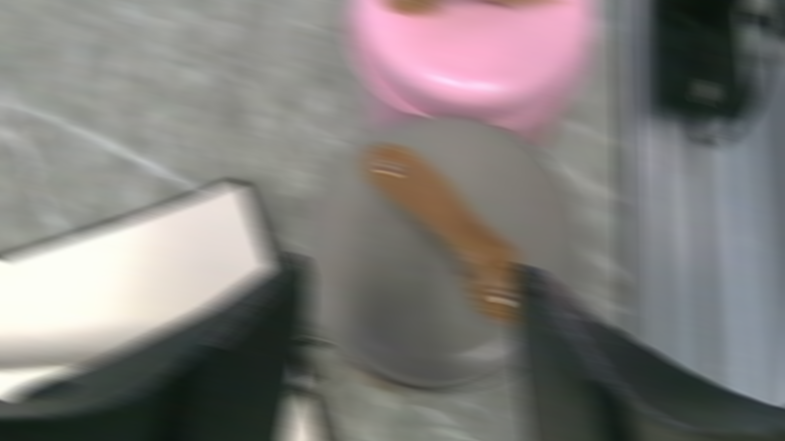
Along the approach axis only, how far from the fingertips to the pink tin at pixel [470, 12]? 15.3 centimetres
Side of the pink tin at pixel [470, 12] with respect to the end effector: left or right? right
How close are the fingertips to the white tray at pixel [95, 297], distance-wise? 29.3 centimetres
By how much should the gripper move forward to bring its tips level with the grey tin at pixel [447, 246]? 5.2 centimetres
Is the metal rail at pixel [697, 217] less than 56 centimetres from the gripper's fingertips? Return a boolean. true
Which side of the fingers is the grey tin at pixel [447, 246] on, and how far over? right: 1.0 centimetres
